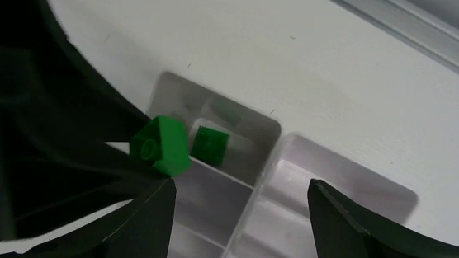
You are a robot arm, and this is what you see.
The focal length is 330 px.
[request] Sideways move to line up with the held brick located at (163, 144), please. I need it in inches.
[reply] It comes to 1.8 inches left.
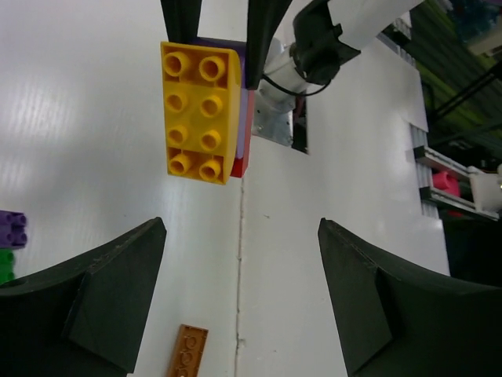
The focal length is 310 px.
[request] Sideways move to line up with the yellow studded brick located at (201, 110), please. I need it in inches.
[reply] It comes to 0.6 inches left.
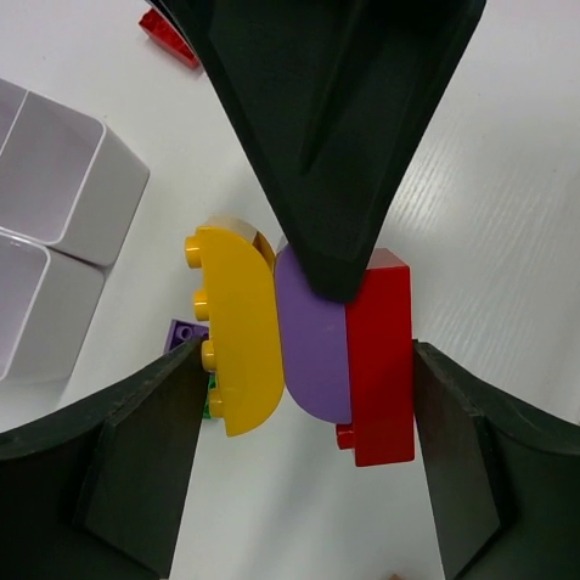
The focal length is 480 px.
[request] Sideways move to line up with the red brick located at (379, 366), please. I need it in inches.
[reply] It comes to 0.8 inches right.
